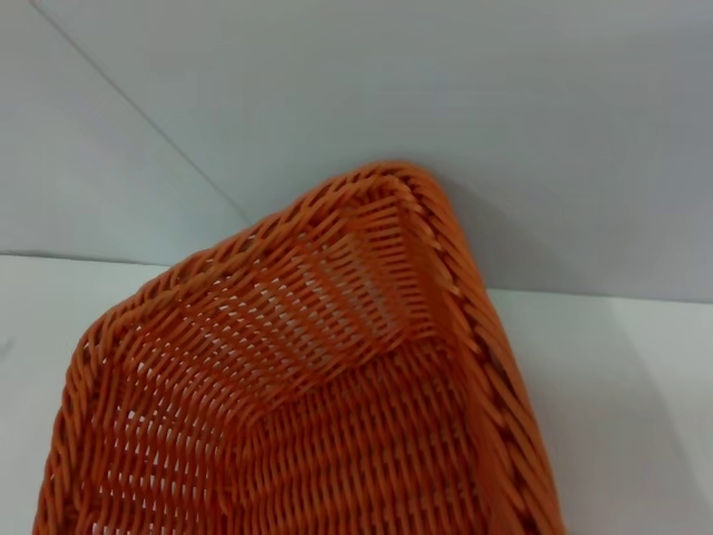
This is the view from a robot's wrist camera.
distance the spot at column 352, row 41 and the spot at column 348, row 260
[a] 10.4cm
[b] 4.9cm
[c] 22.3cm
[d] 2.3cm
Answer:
a
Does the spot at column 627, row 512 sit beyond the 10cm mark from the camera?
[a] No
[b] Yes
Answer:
b
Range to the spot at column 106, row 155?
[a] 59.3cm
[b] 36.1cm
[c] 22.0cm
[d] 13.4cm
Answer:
b
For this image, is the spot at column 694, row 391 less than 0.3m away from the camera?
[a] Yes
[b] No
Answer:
a
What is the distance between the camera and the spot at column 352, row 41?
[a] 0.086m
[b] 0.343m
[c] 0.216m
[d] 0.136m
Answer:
c
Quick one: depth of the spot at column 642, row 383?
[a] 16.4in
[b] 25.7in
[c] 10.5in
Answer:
c
